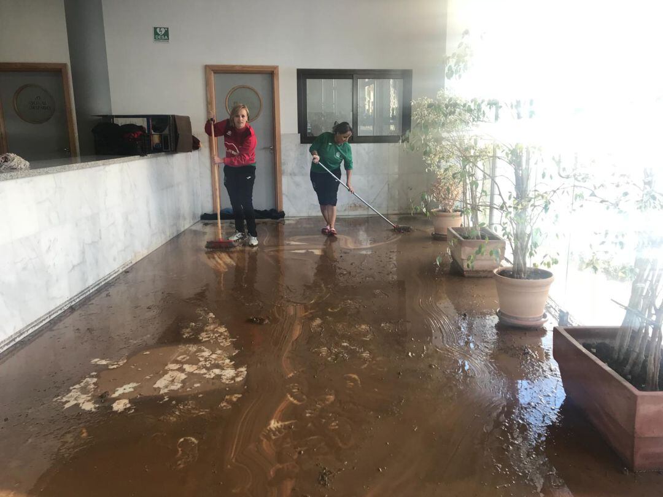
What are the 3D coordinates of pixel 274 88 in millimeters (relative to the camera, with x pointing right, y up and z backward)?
(-801, 2257, -7098)

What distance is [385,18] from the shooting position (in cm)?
707

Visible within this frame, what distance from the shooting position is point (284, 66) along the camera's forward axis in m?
7.05

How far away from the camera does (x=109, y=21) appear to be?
22.0ft

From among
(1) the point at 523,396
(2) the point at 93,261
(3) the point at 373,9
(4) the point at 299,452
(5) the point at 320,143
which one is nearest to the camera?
(4) the point at 299,452

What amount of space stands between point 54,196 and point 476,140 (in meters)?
2.99

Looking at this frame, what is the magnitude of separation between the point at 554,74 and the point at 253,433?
2.90 metres

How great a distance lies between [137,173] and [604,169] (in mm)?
4143

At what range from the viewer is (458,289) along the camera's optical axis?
13.1ft

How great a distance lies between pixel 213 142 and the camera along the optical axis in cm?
534

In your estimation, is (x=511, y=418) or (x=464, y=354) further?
(x=464, y=354)

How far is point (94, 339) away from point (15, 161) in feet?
4.01

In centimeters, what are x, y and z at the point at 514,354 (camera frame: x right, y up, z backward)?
(102, -60, -282)

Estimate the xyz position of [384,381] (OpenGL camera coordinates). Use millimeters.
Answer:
(266, -670, -2523)

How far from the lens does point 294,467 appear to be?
6.19 ft

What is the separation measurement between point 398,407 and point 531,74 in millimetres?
2804

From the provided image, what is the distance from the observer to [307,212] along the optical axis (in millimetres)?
7543

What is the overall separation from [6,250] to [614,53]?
139 inches

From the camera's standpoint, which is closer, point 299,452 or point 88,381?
point 299,452

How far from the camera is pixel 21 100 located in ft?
22.5

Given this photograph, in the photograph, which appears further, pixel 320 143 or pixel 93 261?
pixel 320 143

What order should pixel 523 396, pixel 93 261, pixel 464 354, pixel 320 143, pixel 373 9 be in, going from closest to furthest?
pixel 523 396 → pixel 464 354 → pixel 93 261 → pixel 320 143 → pixel 373 9

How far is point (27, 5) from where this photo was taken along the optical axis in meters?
6.52
